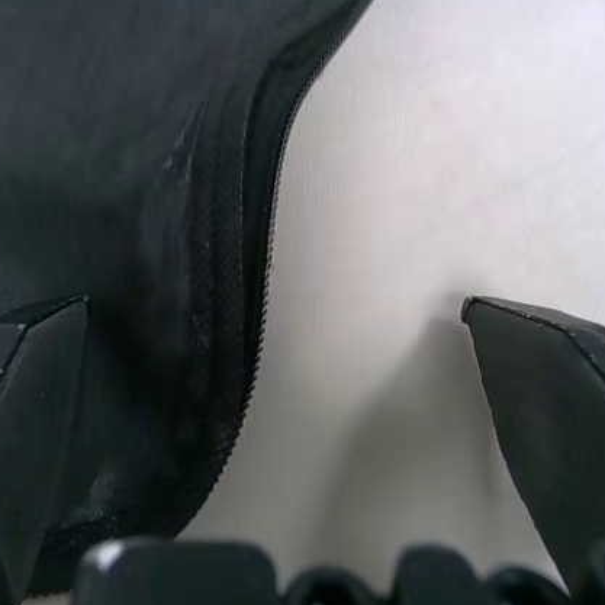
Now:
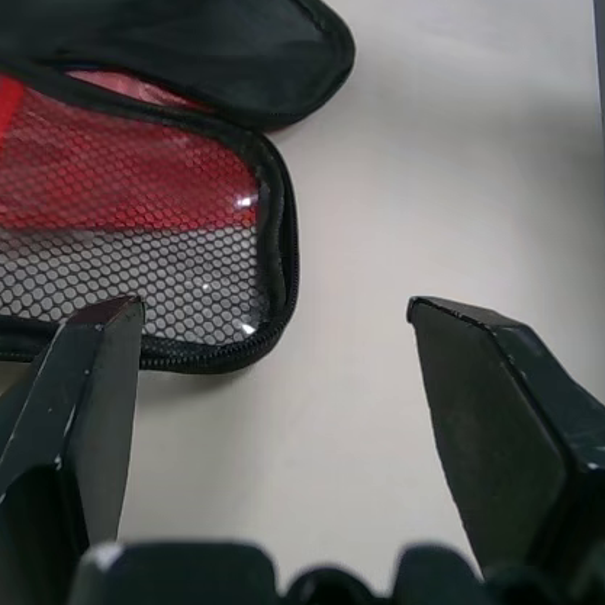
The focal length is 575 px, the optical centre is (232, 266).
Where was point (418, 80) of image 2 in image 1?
out of view
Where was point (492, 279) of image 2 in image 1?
out of view
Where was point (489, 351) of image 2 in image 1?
on the gripper
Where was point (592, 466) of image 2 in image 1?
on the gripper
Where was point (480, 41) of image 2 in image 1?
out of view
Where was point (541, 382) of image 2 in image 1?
on the gripper
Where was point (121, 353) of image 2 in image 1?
on the gripper
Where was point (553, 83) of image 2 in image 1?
out of view
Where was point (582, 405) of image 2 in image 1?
on the gripper
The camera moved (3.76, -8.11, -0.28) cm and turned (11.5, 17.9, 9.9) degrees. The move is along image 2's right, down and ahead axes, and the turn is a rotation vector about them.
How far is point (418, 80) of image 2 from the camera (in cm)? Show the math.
Match in image 1: out of view, so can't triangulate
Estimated depth ≈ 27.6 cm
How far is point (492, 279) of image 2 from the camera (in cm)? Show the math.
Match in image 1: out of view, so can't triangulate
Estimated depth ≈ 21.1 cm
